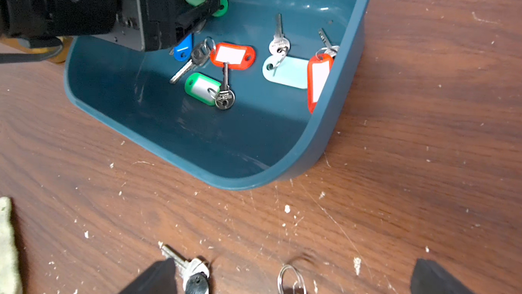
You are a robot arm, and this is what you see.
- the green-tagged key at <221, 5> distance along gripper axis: 9.1 inches
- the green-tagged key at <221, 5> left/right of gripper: left
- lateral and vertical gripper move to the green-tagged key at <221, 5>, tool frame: left by 2.6 inches, up by 3.0 inches
